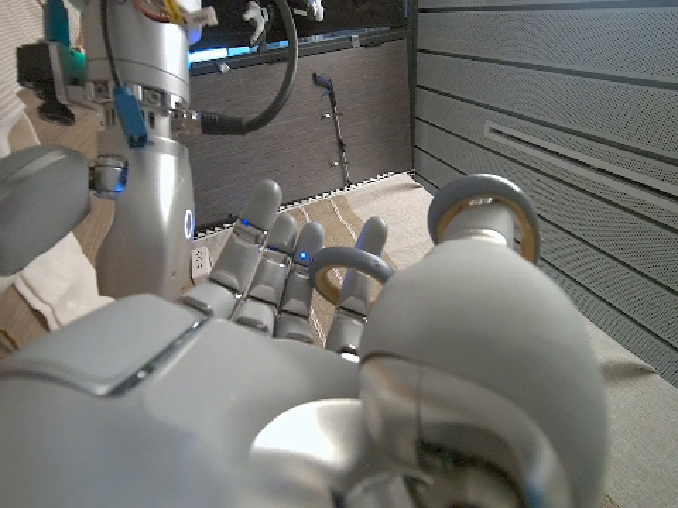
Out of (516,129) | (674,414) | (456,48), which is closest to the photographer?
(674,414)

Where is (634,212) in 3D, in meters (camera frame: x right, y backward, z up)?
(1.123, -1.159, 0.145)

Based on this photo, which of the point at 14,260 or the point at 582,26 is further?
the point at 582,26

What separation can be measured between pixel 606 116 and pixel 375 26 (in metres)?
1.396

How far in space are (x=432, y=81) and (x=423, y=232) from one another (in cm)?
149.8

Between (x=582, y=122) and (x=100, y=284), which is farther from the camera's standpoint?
(x=582, y=122)

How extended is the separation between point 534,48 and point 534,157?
0.428m

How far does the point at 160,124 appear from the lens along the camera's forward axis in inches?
8.06

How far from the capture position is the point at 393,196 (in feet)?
3.804

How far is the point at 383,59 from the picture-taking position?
208.6 cm

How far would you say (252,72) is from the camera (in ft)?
6.080

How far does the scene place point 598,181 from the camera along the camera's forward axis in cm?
125.9

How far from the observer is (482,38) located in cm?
161.1

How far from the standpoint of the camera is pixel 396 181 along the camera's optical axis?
4.093ft

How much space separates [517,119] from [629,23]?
1.697 feet

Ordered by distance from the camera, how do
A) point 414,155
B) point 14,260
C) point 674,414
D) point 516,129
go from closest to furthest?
point 14,260, point 674,414, point 516,129, point 414,155

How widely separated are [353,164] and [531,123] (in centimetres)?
116.4

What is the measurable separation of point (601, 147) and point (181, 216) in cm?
156.4

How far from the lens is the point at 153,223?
0.625 ft

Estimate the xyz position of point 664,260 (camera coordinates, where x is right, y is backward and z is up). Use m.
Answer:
(1.188, -1.106, -0.022)

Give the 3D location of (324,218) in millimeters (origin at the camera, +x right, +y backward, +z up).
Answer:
(-50, -1106, 115)

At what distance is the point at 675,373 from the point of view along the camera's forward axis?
3.812 feet

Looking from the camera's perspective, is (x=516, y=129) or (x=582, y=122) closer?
(x=582, y=122)
